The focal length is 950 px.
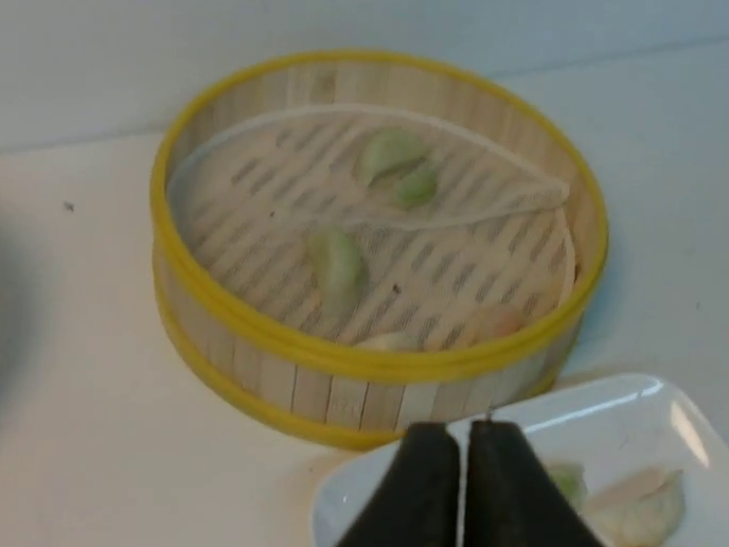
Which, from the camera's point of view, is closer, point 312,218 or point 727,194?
point 312,218

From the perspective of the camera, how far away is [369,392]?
46.7cm

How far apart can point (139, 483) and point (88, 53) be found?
0.263m

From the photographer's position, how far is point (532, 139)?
0.607m

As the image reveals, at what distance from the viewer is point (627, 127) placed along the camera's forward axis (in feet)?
2.397

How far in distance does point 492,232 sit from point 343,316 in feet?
0.387

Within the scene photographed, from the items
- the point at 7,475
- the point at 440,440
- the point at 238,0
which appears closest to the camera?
the point at 440,440

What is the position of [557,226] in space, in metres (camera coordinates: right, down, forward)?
(0.118, -0.029, 0.578)

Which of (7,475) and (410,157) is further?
(410,157)

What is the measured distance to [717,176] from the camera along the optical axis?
0.704 meters

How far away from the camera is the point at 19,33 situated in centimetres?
55.6

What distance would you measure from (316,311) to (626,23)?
0.413 m

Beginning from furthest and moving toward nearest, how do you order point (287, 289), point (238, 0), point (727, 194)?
point (727, 194)
point (238, 0)
point (287, 289)

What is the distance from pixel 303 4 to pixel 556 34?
225mm

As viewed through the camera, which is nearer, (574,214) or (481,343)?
(481,343)

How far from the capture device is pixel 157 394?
1.662 ft

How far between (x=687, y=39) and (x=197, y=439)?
22.26 inches

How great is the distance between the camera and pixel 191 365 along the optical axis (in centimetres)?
51.7

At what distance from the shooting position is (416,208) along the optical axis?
58.5 centimetres

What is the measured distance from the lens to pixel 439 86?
0.629 metres

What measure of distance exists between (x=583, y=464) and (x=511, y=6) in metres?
0.357

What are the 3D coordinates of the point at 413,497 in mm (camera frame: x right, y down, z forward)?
(5, 22, 94)

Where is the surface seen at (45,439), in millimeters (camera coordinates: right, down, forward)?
(-153, 80, 481)
